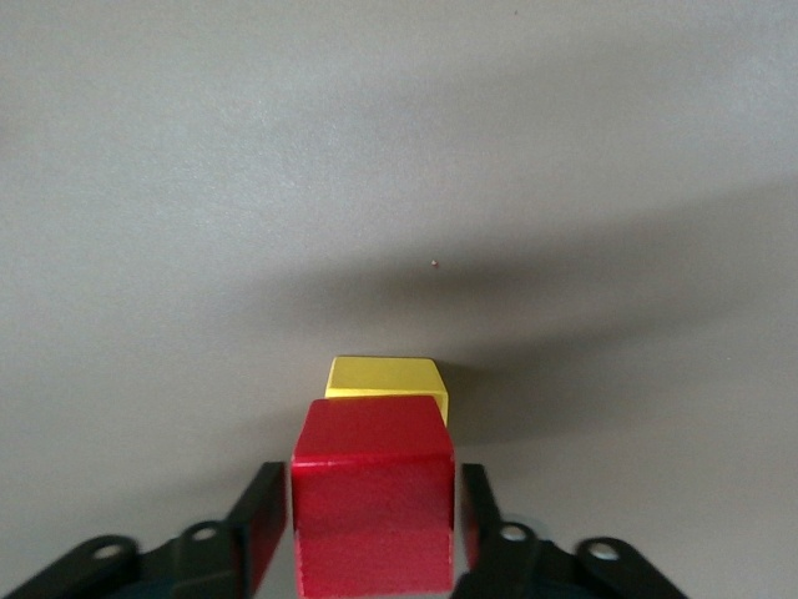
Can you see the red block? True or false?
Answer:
true
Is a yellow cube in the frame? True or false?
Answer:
true
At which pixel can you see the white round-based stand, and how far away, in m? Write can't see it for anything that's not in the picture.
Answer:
can't see it
